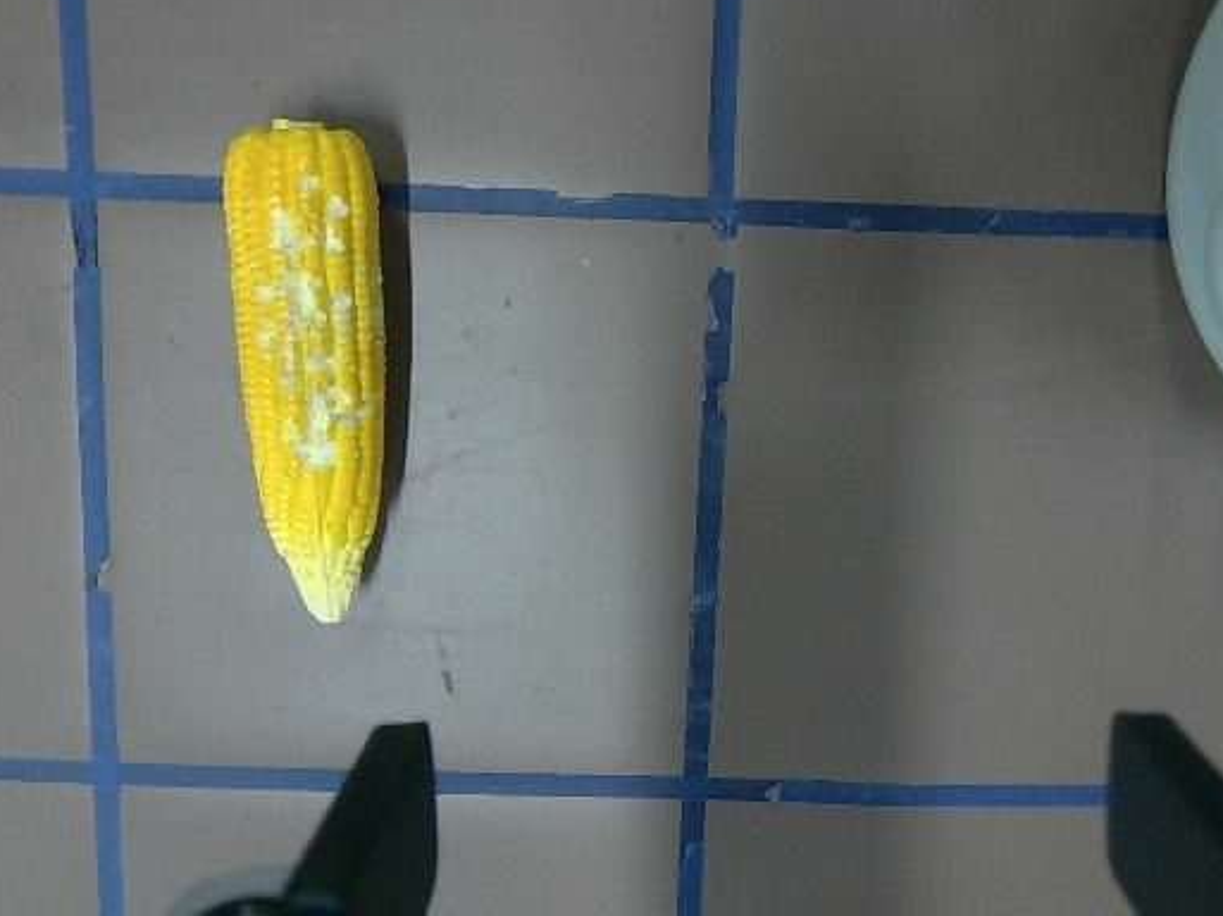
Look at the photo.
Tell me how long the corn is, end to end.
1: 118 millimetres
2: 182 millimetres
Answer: 2
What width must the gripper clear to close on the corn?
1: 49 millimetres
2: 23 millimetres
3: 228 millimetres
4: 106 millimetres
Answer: 1
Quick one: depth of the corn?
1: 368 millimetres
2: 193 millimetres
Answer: 1
